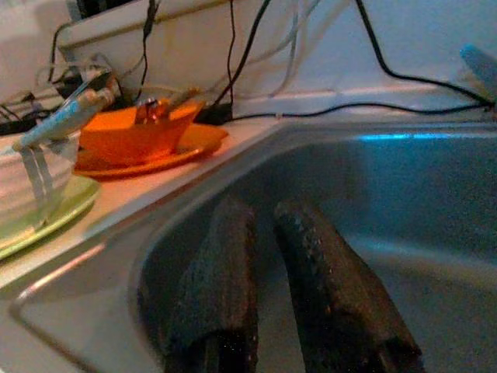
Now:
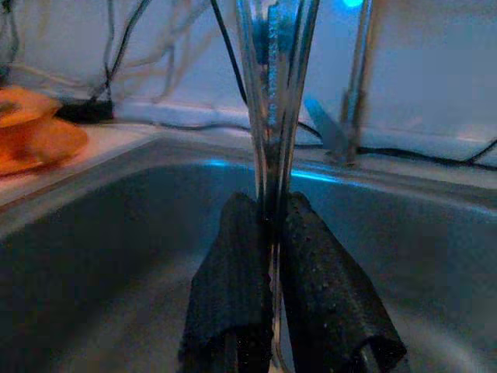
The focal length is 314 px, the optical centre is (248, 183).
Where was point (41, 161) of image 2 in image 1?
[198, 151]
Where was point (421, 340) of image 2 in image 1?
out of view
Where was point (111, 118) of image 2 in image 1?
[231, 119]
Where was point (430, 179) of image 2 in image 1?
out of view
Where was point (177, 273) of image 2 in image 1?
hidden
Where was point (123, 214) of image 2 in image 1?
[273, 194]
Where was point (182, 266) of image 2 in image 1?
hidden
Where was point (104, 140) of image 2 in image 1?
[236, 133]
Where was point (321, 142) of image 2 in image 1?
[473, 102]
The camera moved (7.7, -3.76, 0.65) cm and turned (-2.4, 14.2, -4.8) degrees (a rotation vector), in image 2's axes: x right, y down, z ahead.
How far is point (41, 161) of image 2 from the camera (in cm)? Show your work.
Match in image 1: (198, 151)
Lens distortion: small
With the camera's turn undone = (198, 151) rotated by (2.4, -14.2, 4.8) degrees = (116, 127)
Parallax in x = 116 - 41 = 75 px
Pixels from centre = 116 - 248 = -132 px
Depth = (focal length * move right - pixels from centre * move ahead) / parallax = (314 * 7.7 - (-132) * 0.65) / 75 = (2417.8 - (-85.8)) / 75 = 2503.6 / 75 = 33.4 cm
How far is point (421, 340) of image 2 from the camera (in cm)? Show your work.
Match in image 1: out of view, so can't triangulate
Estimated depth ~ 34.2 cm
